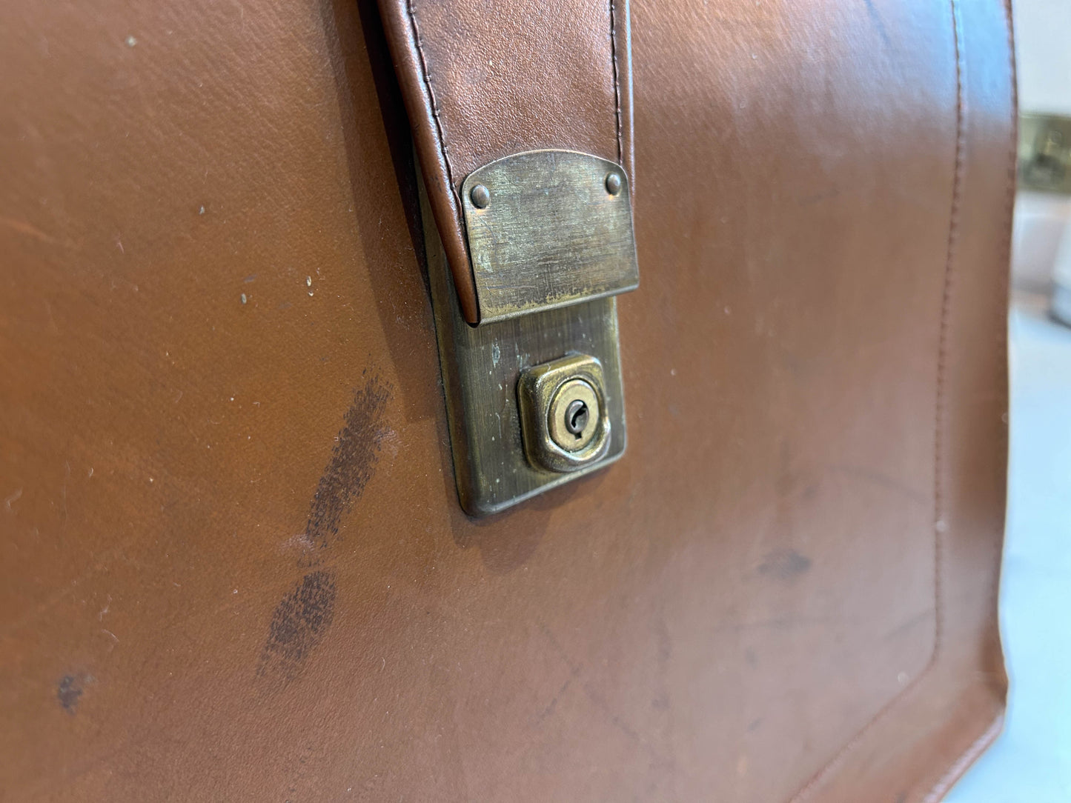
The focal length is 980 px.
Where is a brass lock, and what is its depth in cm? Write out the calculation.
Pixel: (534, 324)
Opposite edges: (514, 504), (553, 150)
Apparent size = sqrt((553 - 514)**2 + (504 - 150)**2) = 356 px
Physical size ~ 6.6 cm
Distance from the camera = focal length * physical size / apparent size = 980 * 6.6 / 356 = 18.2 cm
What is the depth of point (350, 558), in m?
0.171
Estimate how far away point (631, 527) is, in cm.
21.5
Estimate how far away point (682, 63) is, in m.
0.203
